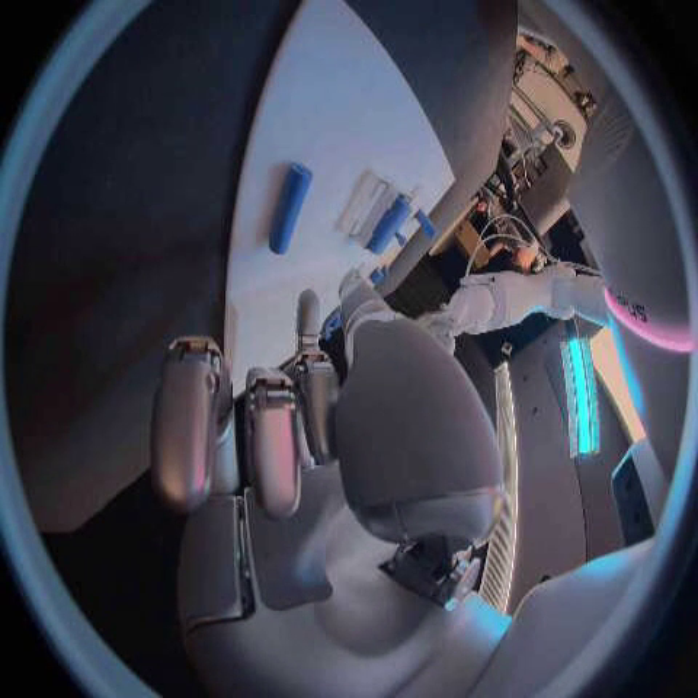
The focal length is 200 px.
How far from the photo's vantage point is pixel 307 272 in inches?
7.94

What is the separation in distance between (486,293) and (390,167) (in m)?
0.350

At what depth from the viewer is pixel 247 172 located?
0.079 metres

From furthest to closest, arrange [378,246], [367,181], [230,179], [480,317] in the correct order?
[480,317] > [378,246] > [367,181] > [230,179]

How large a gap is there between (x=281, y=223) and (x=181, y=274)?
69 millimetres

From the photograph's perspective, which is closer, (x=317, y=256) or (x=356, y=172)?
(x=356, y=172)

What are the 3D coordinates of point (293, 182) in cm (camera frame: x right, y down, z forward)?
(-2.8, -7.4, 9.1)

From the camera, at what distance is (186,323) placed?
0.402ft

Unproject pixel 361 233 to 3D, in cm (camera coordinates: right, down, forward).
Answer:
(1.8, -9.7, 19.1)

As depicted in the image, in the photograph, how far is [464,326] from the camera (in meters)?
0.392

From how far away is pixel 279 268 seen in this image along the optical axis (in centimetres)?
16.3

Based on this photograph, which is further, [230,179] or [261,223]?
[261,223]

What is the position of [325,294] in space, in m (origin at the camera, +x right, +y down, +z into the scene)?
(-0.028, -0.063, 0.279)

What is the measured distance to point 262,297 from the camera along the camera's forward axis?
17.5 cm

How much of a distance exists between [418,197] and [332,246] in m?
0.162

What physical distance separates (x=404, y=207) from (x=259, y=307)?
0.169 meters

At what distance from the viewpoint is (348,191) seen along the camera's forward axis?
0.148 meters

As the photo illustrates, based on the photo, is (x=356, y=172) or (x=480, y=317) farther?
(x=480, y=317)

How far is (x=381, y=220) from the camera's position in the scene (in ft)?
0.625

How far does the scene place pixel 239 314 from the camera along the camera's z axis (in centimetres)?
16.5

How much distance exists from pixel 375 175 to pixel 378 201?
0.076 ft

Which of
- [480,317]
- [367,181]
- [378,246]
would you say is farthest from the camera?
[480,317]

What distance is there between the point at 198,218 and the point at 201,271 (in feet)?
0.110
